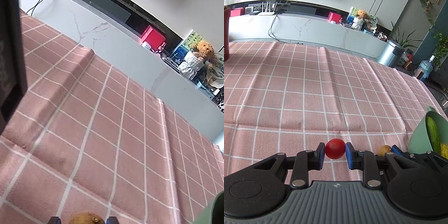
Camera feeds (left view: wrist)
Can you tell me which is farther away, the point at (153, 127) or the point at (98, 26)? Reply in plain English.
That's the point at (98, 26).
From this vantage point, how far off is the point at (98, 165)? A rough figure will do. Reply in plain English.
Approximately 233 mm.
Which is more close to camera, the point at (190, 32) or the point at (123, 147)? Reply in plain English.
Should be the point at (123, 147).
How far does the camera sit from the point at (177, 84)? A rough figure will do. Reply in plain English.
It's 1668 mm away.
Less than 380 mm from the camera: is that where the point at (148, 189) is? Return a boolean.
true
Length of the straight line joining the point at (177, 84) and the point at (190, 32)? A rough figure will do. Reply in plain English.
Approximately 419 mm.
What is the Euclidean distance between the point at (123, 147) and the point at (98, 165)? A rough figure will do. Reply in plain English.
Straight line: 63 mm.
